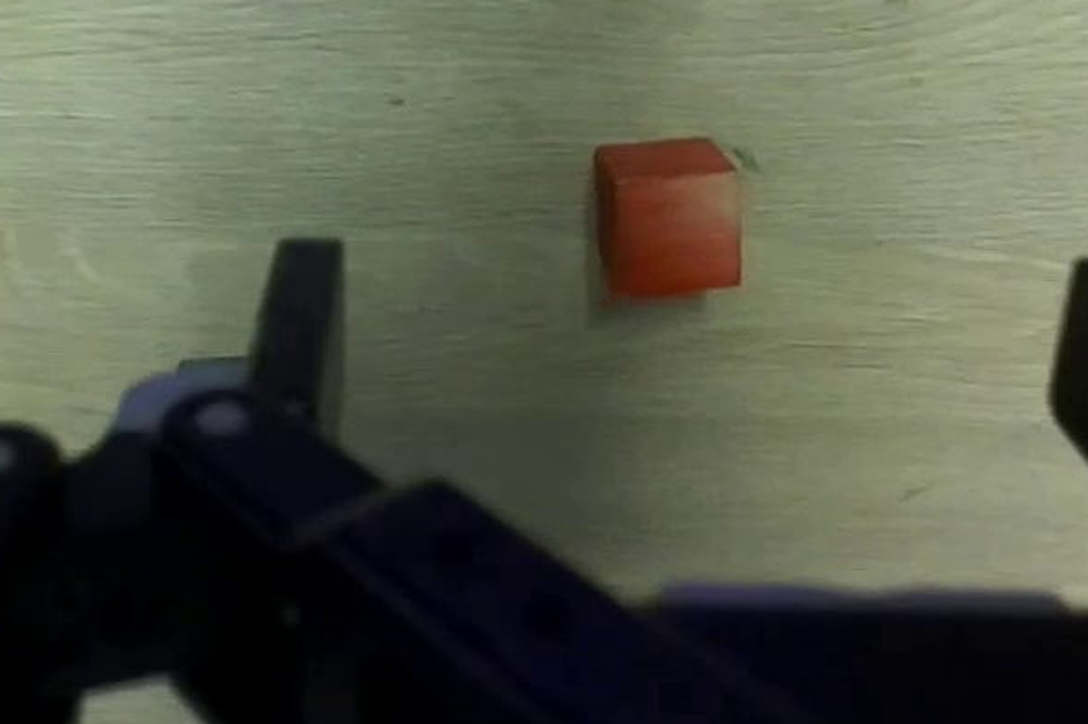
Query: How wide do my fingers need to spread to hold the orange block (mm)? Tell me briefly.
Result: Just about 44 mm.
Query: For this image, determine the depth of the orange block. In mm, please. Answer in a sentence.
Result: I'd estimate 426 mm.
